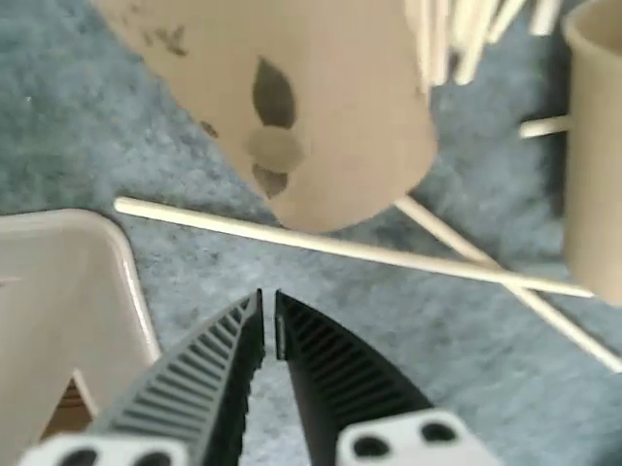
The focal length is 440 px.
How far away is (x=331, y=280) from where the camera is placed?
0.191 metres

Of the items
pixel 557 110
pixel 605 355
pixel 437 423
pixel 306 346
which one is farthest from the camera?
pixel 605 355

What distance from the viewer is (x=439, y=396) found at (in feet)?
0.767

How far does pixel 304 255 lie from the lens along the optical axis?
18.4 centimetres

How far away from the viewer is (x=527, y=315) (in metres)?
0.204

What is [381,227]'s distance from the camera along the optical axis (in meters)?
0.173

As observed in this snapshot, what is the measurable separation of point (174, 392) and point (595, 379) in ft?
0.766

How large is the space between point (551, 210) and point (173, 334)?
0.171 m

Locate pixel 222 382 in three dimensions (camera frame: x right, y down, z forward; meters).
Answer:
(-0.016, 0.032, 0.090)

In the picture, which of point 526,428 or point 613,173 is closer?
point 613,173

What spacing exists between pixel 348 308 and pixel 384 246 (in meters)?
0.038

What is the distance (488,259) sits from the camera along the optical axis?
18.0cm

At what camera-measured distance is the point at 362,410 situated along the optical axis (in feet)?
0.278

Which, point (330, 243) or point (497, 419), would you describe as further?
point (497, 419)

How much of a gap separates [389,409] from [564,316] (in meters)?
0.156

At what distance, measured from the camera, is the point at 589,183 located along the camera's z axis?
0.150 metres

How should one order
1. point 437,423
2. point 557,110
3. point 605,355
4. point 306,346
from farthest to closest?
point 605,355 > point 557,110 > point 306,346 > point 437,423

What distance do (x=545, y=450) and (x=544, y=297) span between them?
0.441 feet

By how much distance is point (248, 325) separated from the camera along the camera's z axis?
112 millimetres

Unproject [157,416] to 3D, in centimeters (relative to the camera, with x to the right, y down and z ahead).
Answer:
(-2.6, 3.5, 8.2)

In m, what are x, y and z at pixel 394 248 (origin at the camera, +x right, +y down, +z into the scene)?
(0.038, 0.008, 0.179)
